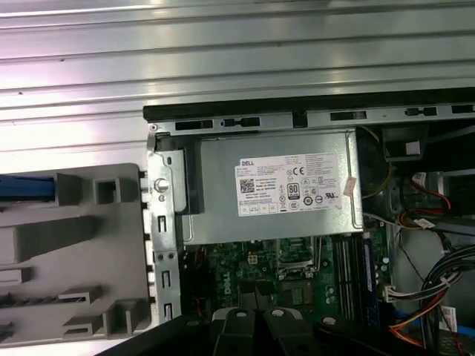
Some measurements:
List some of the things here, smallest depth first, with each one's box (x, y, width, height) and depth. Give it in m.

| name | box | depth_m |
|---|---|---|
| blue plastic object | [0, 175, 55, 27] | 0.266 |
| black cable bundle | [419, 245, 56, 107] | 0.303 |
| green motherboard | [207, 220, 183, 101] | 0.356 |
| gray plastic tool tray | [0, 164, 151, 183] | 0.359 |

